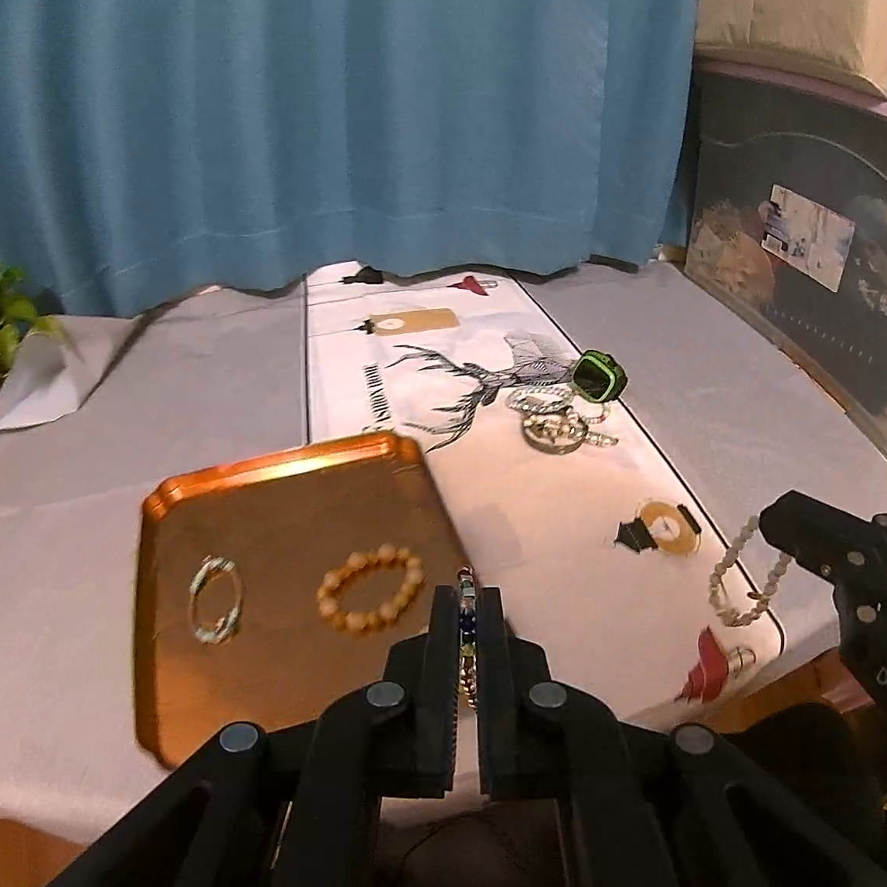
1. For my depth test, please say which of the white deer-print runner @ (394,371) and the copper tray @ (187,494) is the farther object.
The white deer-print runner
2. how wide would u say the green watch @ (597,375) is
5.6 cm
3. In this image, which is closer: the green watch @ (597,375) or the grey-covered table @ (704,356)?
The green watch
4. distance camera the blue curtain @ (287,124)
47.5 cm
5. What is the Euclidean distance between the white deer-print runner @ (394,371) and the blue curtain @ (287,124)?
39.5 cm
